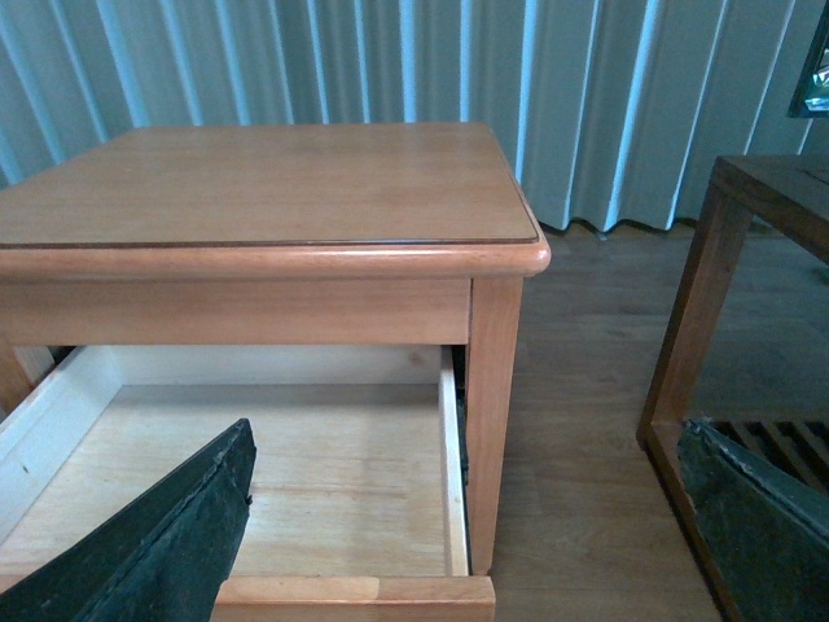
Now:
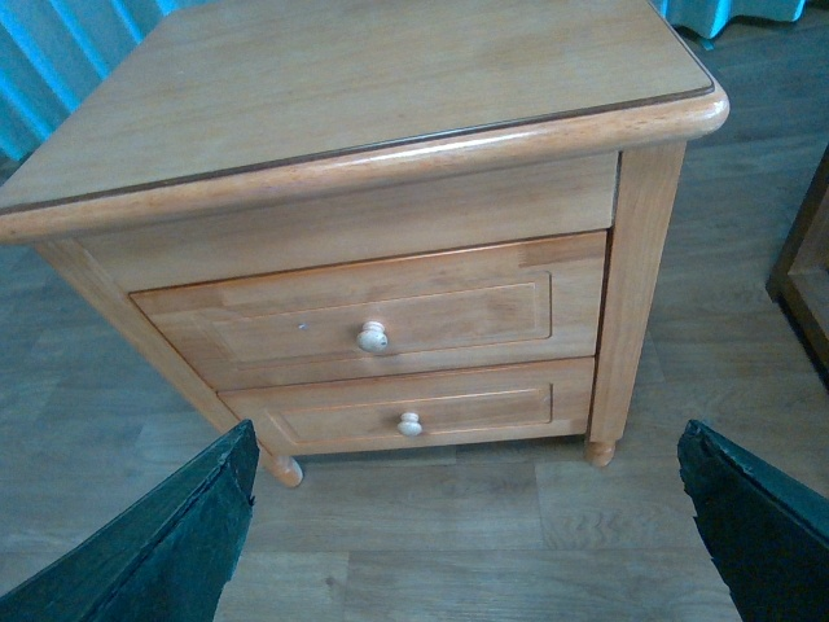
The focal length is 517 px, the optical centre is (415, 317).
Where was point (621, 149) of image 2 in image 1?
[471, 276]
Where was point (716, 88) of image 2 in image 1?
[541, 240]
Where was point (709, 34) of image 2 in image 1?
[603, 228]
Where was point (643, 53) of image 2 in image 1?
[496, 210]
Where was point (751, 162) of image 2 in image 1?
[631, 331]
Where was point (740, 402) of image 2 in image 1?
[607, 541]
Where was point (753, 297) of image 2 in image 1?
[624, 445]
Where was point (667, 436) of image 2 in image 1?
[540, 568]
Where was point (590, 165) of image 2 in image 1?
[446, 285]
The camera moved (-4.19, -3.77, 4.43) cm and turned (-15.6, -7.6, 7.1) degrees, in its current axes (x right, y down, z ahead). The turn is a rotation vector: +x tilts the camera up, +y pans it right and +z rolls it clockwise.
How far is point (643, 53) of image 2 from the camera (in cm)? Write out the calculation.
Same point in image 1: (496, 210)
Lens distortion: small
With the camera's turn undone = (496, 210) rotated by (15.6, 7.6, -7.1) degrees = (556, 29)
Parallax in x = 556 - 643 = -87 px
Pixels from centre = 556 - 415 = 141 px
Depth = (focal length × move right - pixels from centre × move ahead) / parallax = (517 × (-4.19) - 141 × 4.43) / (-87) = (-2166.23 - 624.63) / (-87) = -2790.86 / (-87) = 32.1 cm
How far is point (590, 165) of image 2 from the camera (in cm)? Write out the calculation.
Same point in image 1: (446, 285)
Lens distortion: small
With the camera's turn undone = (446, 285) rotated by (15.6, 7.6, -7.1) degrees = (506, 127)
Parallax in x = 506 - 590 = -84 px
Pixels from centre = 506 - 415 = 91 px
Depth = (focal length × move right - pixels from centre × move ahead) / parallax = (517 × (-4.19) - 91 × 4.43) / (-84) = (-2166.23 - 403.13) / (-84) = -2569.36 / (-84) = 30.6 cm
